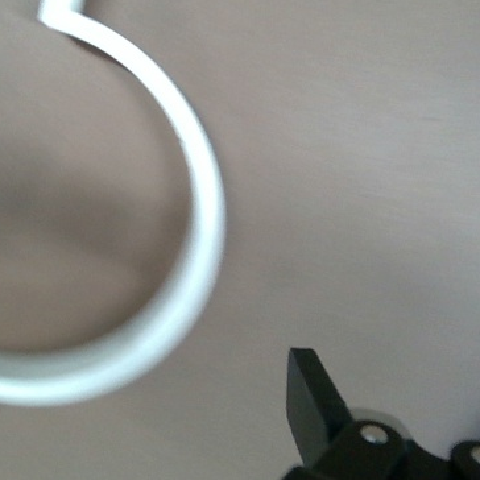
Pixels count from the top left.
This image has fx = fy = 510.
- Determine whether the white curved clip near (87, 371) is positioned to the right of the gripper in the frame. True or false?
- False
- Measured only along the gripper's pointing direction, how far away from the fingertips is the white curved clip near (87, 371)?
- The white curved clip near (87, 371) lies ahead of the gripper tips, along the gripper axis, by 5.7 cm.
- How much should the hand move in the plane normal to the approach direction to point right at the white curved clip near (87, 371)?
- The in-plane displacement from the gripper axis to the white curved clip near (87, 371) amounts to 2.5 cm left and 2.6 cm down.
